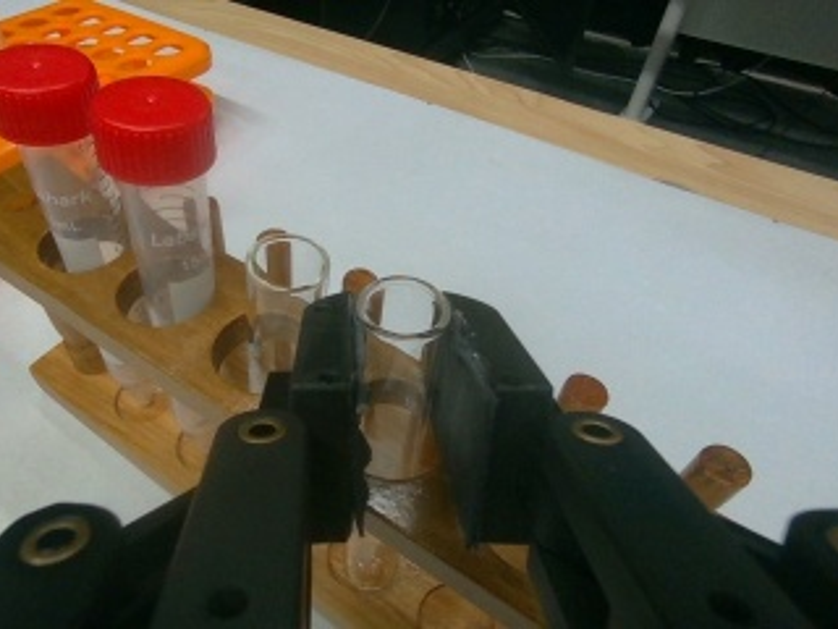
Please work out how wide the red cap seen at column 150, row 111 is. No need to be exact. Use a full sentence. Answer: From the image, the width of the red cap seen at column 150, row 111 is estimated at 0.02 metres.
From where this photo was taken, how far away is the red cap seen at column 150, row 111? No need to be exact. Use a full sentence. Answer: The range from the camera to the red cap seen at column 150, row 111 is 0.10 metres.
